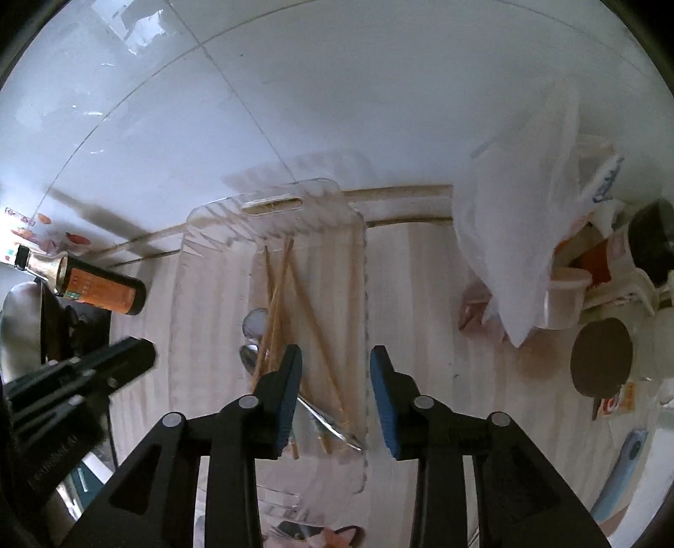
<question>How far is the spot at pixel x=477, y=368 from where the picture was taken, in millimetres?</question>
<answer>Roughly 213 millimetres from the viewpoint.</answer>
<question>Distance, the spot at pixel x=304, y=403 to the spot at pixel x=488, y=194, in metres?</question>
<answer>About 0.239 metres, straight-line.</answer>
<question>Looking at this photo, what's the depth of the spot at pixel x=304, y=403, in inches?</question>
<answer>Around 9.6 inches.</answer>
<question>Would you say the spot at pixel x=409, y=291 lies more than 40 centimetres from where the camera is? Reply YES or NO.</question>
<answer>NO</answer>
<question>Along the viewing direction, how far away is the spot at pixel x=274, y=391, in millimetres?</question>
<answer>85 millimetres or so.</answer>
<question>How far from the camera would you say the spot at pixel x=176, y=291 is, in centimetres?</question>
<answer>Approximately 32.0 centimetres.</answer>
